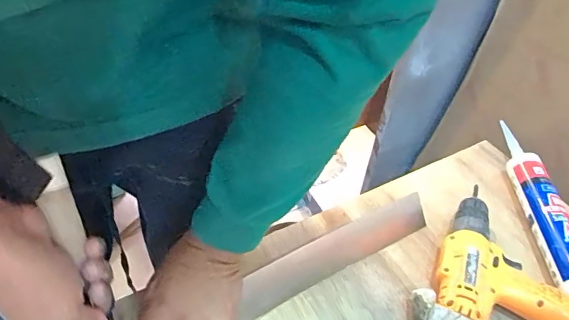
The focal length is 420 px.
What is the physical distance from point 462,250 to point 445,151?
38.8 cm

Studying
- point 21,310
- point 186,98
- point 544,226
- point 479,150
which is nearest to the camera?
point 21,310

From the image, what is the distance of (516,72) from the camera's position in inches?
27.45

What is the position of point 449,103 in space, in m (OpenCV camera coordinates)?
(0.324, -0.110, 0.812)

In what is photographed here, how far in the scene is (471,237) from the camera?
50.2 centimetres

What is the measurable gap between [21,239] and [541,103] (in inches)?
28.81

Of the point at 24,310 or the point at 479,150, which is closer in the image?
the point at 24,310

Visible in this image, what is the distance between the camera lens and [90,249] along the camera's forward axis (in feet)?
1.23

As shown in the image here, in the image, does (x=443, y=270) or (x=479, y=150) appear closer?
(x=443, y=270)

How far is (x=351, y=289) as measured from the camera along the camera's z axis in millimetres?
490

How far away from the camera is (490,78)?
2.427 ft

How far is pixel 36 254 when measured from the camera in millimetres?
327

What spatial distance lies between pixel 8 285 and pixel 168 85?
0.647 ft

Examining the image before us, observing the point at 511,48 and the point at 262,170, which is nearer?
the point at 262,170

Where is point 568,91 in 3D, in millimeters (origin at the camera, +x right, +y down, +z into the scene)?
(468, -112, 668)

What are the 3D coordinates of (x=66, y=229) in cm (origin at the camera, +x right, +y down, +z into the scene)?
(-18.0, 5.8, 36.4)

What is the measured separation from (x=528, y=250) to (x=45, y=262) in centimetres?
54.9

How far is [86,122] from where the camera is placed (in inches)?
15.47

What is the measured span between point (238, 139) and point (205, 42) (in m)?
0.10

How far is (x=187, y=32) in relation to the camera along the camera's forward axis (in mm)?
366

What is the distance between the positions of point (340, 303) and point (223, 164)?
228mm

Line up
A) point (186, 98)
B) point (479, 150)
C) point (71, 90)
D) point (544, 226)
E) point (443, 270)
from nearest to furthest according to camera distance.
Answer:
1. point (71, 90)
2. point (186, 98)
3. point (443, 270)
4. point (544, 226)
5. point (479, 150)

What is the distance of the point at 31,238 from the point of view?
33.0 cm
